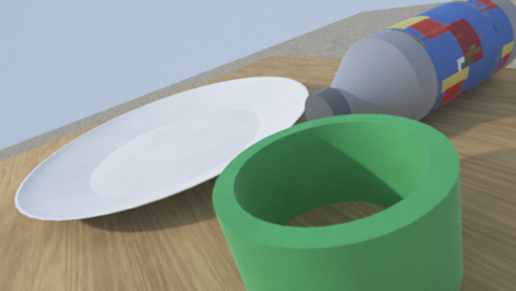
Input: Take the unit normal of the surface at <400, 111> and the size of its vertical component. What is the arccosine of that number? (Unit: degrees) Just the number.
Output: 73
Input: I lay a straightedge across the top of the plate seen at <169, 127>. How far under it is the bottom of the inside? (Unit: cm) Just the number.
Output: 2
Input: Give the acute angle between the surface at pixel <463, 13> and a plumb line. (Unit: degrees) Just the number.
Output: 58
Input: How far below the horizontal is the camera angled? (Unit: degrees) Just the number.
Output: 24
